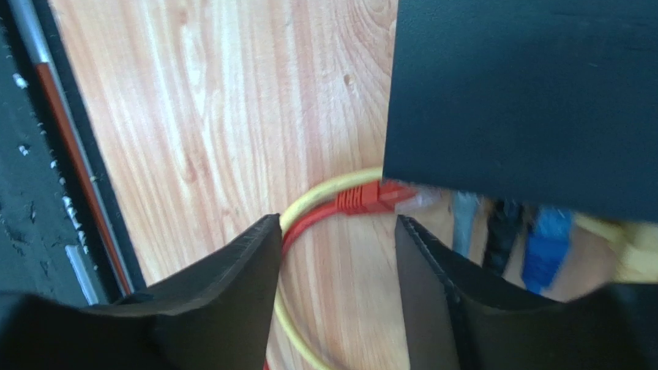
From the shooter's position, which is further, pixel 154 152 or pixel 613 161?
pixel 154 152

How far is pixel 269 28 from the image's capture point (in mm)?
154

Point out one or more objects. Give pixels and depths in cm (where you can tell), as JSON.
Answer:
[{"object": "blue cable", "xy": [549, 241]}, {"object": "red cable", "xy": [370, 197]}, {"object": "flat matte-black rectangular switch", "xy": [558, 81], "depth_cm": 10.4}, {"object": "yellow cable", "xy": [333, 183]}]

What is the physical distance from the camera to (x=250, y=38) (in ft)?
0.521

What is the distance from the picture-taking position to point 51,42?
0.201 m

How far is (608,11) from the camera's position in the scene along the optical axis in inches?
3.72

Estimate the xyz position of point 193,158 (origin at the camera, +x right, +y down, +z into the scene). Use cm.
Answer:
(-6.7, -1.3, 19.5)

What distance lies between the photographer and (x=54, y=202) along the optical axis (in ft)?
0.804

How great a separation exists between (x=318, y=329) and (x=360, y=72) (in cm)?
13.7

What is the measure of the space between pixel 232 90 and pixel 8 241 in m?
0.222

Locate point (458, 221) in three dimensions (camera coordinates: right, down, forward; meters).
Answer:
(0.046, 0.013, 0.139)

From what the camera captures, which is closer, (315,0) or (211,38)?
(315,0)

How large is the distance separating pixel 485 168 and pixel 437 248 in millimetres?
32

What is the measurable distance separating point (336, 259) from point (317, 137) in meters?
0.060

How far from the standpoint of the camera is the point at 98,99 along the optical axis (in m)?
0.201

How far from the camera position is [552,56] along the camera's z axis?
102 mm

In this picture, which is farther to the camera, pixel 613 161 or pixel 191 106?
pixel 191 106

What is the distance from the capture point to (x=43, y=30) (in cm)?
20.0
